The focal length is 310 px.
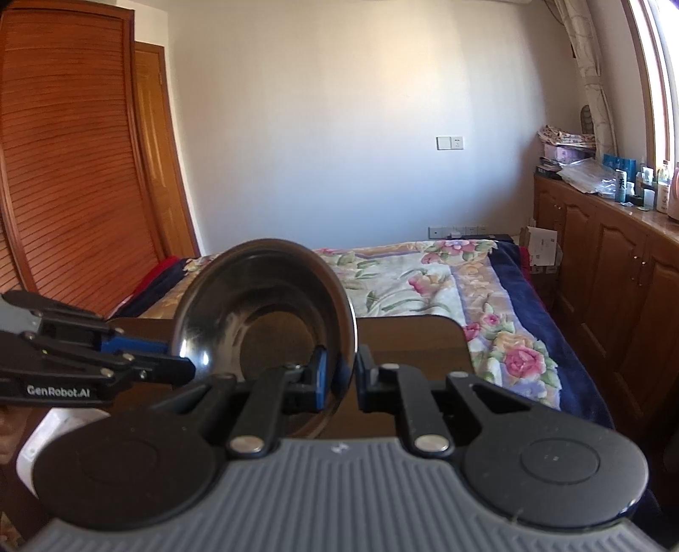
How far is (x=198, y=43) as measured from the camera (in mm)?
1600

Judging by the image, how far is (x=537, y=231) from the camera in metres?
1.571

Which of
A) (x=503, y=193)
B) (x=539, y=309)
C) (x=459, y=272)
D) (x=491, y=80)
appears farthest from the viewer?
(x=503, y=193)

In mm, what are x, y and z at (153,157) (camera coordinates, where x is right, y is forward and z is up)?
(-1313, 1750, 842)

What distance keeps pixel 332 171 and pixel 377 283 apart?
109.7cm

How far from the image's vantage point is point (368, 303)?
987mm

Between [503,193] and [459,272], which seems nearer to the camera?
[459,272]

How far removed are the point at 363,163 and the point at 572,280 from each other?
139.8 centimetres

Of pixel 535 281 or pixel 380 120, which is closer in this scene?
pixel 535 281

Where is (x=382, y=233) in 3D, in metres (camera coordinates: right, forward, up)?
(0.254, 2.043, 0.304)

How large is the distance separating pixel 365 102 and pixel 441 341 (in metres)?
1.760

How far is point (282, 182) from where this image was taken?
6.569 feet

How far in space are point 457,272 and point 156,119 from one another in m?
2.139

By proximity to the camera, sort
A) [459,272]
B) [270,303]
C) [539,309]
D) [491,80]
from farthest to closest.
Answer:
[491,80], [459,272], [539,309], [270,303]

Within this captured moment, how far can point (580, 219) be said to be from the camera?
1174mm

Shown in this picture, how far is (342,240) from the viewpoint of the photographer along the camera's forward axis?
2.114 m

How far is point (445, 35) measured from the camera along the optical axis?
4.569 feet

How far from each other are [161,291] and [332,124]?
1.383 meters

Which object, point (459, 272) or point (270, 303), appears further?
point (459, 272)

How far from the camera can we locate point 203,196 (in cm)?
213.8

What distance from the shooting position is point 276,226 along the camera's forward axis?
215.0cm

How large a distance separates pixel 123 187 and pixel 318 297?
4.237 ft

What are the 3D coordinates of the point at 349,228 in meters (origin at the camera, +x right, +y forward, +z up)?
(0.037, 2.070, 0.341)
